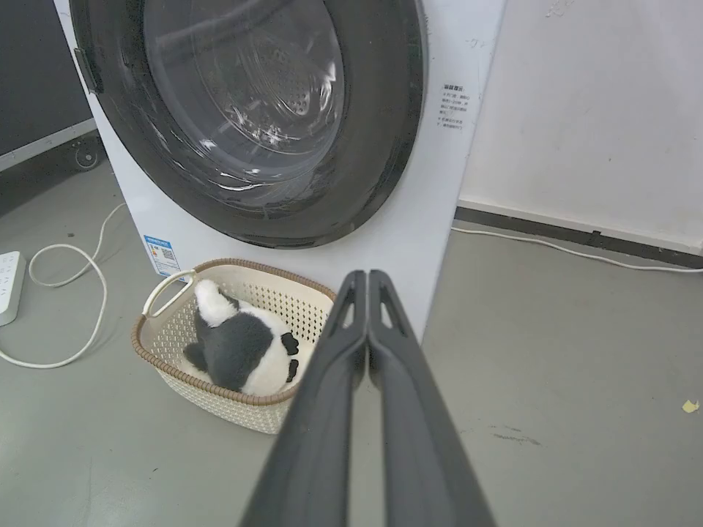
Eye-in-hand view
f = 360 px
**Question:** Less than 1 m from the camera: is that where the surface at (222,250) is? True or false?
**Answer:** True.

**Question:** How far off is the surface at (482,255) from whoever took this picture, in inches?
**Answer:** 38.2

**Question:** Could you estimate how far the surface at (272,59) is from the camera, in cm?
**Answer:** 47.9

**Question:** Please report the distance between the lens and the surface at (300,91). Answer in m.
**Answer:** 0.491

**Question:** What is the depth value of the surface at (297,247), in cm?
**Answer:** 55.1

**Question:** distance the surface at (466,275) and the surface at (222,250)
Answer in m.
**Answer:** 0.581

